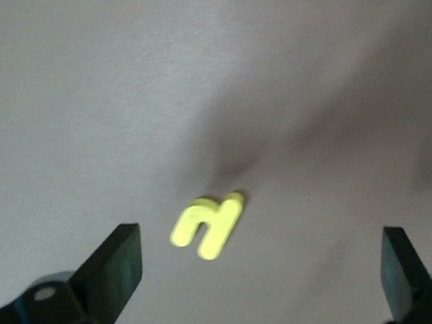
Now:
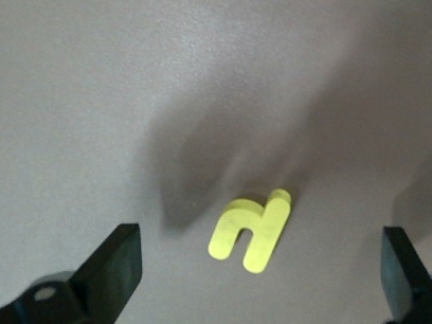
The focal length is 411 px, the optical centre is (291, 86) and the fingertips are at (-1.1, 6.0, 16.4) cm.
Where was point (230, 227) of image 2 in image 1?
[192, 221]
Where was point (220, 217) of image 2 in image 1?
[184, 212]
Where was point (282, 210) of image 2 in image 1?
[234, 208]
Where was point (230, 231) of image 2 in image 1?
[191, 224]
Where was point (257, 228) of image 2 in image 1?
[214, 222]
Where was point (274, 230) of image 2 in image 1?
[226, 224]
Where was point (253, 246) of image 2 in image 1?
[209, 237]
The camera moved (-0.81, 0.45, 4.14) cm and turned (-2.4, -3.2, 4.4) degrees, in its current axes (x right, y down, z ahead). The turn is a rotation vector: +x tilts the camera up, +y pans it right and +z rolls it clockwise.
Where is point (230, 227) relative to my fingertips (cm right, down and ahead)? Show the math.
Same point in image 1: (192, 221)
Lens distortion: small
Corrected for the turn = (192, 221) rotated by (2.4, 3.2, -4.4) degrees = (227, 207)
Disparity in y = 207 - 227 = -20 px
Pixels from centre = 207 - 86 = 121 px
Depth = (focal length * move down - pixels from centre * move ahead) / disparity = (411 * 0.45 - 121 * 4.14) / (-20) = (184.95 - 500.94) / (-20) = -315.99 / (-20) = 15.8 cm
Right of the camera = (x - centre x) * depth / focal length = (230 - 291) * 15.8 / 411 = -2.3 cm
Down from the camera = (y - centre y) * depth / focal length = (227 - 86) * 15.8 / 411 = 5.4 cm
From the fingertips = (right, down, depth) - fingertips = (-2.3, 5.4, 15.8) - (-1.1, 6.0, 16.4) = (-1.2, -0.6, -0.6) cm
Would the fingertips close on that exact spot? yes
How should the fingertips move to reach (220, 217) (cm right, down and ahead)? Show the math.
Same point in image 1: (184, 212)
Lens distortion: small
Corrected for the turn = (184, 212) rotated by (2.4, 3.2, -4.4) degrees = (218, 199)
Disparity in y = 199 - 217 = -18 px
Pixels from centre = 199 - 86 = 113 px
Depth = (focal length * move down - pixels from centre * move ahead) / disparity = (411 * 0.45 - 113 * 4.14) / (-18) = (184.95 - 467.82) / (-18) = -282.87 / (-18) = 15.7 cm
Right of the camera = (x - centre x) * depth / focal length = (220 - 291) * 15.7 / 411 = -2.7 cm
Down from the camera = (y - centre y) * depth / focal length = (217 - 86) * 15.7 / 411 = 5.0 cm
From the fingertips = (right, down, depth) - fingertips = (-2.7, 5.0, 15.7) - (-1.1, 6.0, 16.4) = (-1.6, -1.0, -0.7) cm
Would the fingertips close on that exact spot? maybe
